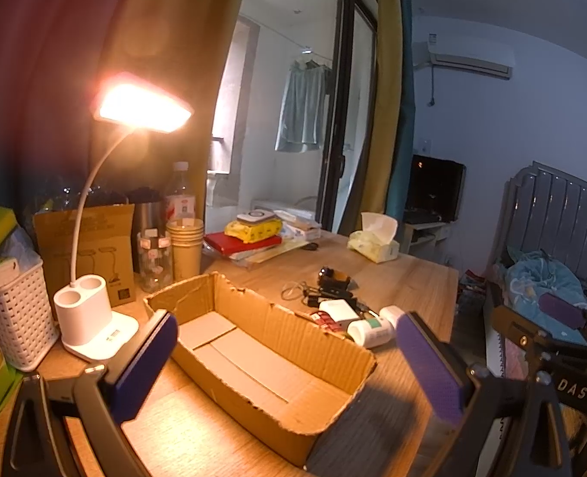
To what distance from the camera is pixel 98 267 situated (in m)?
0.320

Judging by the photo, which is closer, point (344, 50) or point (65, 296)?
point (65, 296)

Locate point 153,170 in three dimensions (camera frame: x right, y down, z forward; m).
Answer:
(-0.296, -0.145, 0.492)

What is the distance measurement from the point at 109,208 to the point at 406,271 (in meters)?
0.667

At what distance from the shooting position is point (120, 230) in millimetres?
336

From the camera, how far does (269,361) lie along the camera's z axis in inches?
12.15

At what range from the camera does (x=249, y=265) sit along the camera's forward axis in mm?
589

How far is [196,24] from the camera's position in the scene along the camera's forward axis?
411mm

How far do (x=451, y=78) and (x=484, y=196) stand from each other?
1.114m

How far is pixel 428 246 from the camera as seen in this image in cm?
167.1

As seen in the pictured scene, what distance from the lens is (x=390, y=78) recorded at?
46.01 inches

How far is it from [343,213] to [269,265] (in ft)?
2.999

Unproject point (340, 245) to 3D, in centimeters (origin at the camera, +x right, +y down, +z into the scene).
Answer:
(14.4, 2.0, 79.7)

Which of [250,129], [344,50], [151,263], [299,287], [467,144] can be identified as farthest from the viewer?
[250,129]

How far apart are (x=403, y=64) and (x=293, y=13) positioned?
2.715 ft

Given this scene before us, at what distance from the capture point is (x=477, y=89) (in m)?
1.639

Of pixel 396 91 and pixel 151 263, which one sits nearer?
pixel 151 263

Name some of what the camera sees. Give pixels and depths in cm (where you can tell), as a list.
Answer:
- lit desk lamp (92, 327): 25.5 cm
- white basket (18, 318)
